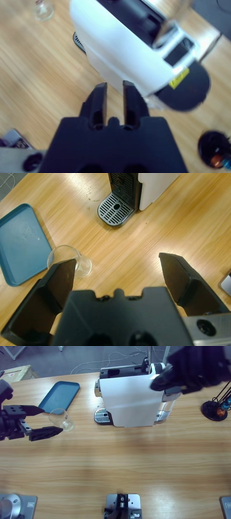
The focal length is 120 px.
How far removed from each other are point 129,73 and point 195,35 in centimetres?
37.4

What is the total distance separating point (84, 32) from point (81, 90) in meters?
0.19

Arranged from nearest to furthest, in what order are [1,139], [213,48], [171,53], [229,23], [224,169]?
[171,53] < [1,139] < [224,169] < [213,48] < [229,23]

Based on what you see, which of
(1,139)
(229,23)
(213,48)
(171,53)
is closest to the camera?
(171,53)

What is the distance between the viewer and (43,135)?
321mm

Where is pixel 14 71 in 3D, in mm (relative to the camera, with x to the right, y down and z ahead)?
(-296, -44, 348)

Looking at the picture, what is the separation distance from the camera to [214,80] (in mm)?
393

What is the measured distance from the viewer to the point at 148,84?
0.612 feet

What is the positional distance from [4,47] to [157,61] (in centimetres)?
45.1

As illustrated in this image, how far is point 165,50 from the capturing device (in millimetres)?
154

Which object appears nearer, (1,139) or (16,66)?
(1,139)

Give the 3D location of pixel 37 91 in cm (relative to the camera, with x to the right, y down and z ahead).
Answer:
(-22.3, 1.3, 34.3)

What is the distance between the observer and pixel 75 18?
0.20 meters

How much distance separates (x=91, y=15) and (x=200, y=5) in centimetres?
177.5

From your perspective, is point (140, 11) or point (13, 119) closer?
point (140, 11)

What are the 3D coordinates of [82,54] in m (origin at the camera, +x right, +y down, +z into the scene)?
(-0.104, -0.099, 0.375)

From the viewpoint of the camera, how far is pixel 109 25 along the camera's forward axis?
0.17 meters

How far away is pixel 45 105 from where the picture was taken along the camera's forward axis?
0.34 m

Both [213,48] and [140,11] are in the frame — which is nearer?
[140,11]

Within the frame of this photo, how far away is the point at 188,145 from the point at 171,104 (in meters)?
0.24

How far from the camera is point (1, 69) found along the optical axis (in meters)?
0.35

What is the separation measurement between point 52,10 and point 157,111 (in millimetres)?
467

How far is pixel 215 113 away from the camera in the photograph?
370mm
